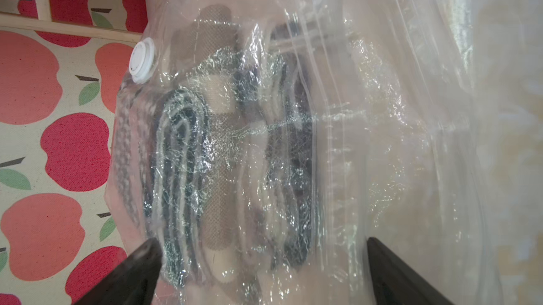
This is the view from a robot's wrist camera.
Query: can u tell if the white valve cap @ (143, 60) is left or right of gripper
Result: left
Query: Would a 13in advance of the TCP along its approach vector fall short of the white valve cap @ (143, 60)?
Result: nope
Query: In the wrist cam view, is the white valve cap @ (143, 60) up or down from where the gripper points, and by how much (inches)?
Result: up: 1.9
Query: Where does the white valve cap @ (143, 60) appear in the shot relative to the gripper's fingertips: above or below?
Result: above
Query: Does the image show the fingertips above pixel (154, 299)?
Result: yep
